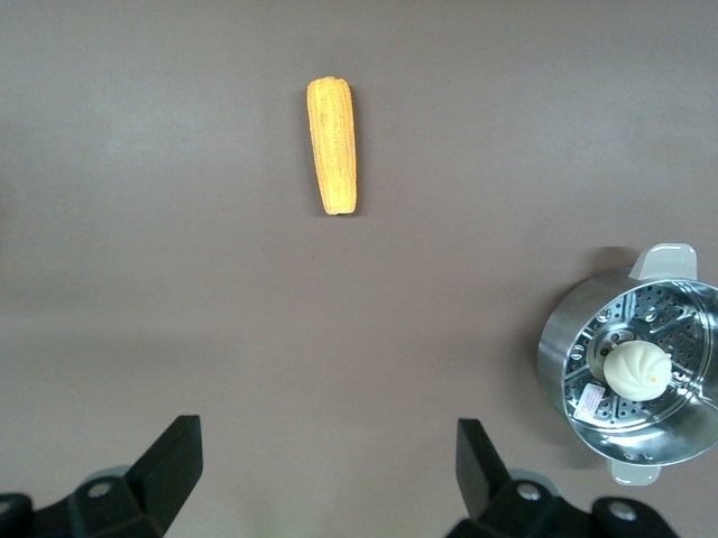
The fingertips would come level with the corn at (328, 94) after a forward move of 34.4 cm.
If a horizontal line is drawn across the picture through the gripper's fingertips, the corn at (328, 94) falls above it.
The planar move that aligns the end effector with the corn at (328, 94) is 2.3 cm to the left and 21.7 cm up.
